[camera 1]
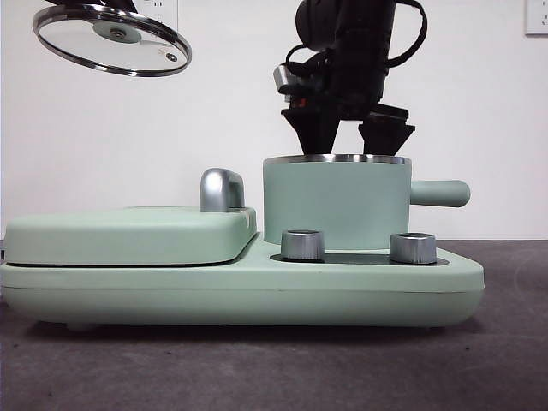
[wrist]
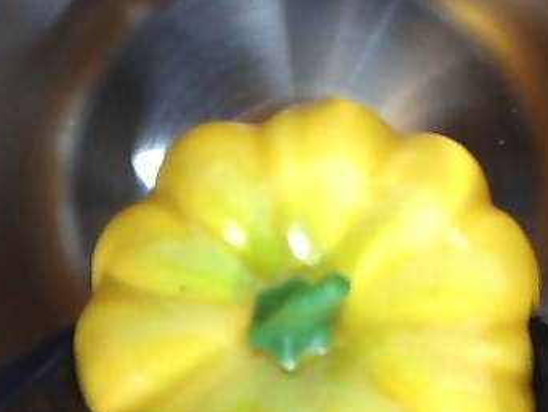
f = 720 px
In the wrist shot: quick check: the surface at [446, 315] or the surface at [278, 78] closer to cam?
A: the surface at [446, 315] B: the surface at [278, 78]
A: the surface at [446, 315]
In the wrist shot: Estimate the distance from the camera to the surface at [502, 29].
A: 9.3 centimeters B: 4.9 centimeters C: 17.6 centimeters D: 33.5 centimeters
C: 17.6 centimeters
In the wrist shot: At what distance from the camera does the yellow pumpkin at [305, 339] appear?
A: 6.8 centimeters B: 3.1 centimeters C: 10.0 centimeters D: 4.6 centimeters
C: 10.0 centimeters
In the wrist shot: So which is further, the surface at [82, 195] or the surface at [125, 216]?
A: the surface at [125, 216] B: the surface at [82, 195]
B: the surface at [82, 195]
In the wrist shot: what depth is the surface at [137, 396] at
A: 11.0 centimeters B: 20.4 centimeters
A: 11.0 centimeters
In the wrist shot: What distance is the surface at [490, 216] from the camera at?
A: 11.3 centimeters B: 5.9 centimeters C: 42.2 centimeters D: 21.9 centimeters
A: 11.3 centimeters
